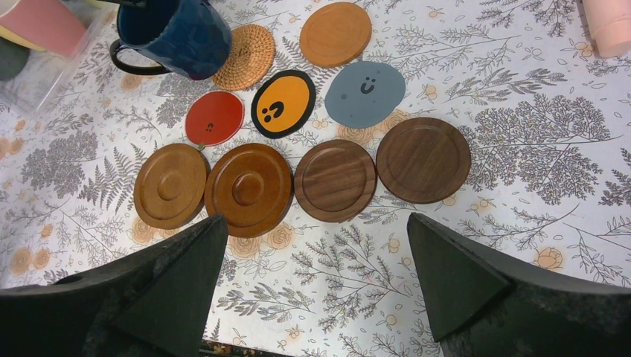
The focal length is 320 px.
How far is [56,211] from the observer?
1.507ft

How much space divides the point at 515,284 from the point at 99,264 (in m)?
0.479

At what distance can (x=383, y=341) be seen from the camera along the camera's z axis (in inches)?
11.41

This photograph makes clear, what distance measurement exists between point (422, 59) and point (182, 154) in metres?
0.307

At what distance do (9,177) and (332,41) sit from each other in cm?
55.4

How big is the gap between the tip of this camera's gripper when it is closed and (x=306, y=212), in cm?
19.2

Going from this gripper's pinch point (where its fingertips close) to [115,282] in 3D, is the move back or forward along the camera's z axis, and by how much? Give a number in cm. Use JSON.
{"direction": "back", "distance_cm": 7.6}

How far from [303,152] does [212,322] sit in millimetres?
210

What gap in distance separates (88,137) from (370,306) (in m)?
0.475

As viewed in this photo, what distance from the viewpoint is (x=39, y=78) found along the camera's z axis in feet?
1.840

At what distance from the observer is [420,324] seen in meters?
0.285

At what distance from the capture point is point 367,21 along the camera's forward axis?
0.380m

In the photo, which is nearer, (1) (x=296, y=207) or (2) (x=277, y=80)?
(1) (x=296, y=207)

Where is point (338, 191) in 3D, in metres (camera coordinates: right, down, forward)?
(0.021, 0.010, 0.335)

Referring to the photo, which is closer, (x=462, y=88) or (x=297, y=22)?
(x=462, y=88)

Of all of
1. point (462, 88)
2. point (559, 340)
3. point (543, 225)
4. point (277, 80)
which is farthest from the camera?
point (277, 80)

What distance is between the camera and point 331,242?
1.077 ft

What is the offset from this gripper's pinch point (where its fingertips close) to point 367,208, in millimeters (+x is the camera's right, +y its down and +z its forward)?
(51, 8, 177)

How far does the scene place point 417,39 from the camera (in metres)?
0.362

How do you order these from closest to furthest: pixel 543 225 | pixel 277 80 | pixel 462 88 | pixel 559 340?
pixel 559 340 < pixel 543 225 < pixel 462 88 < pixel 277 80

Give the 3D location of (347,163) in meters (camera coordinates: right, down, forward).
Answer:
(0.031, -0.020, 0.340)

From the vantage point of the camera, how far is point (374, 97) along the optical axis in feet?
1.170

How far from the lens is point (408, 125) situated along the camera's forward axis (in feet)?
1.090

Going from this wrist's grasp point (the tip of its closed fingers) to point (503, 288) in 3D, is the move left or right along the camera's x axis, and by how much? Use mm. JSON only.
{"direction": "right", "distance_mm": 43}

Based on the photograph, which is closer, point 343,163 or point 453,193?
point 453,193

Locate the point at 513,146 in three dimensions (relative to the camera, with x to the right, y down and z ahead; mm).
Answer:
(183, -33, 301)

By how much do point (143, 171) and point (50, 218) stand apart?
0.179 metres
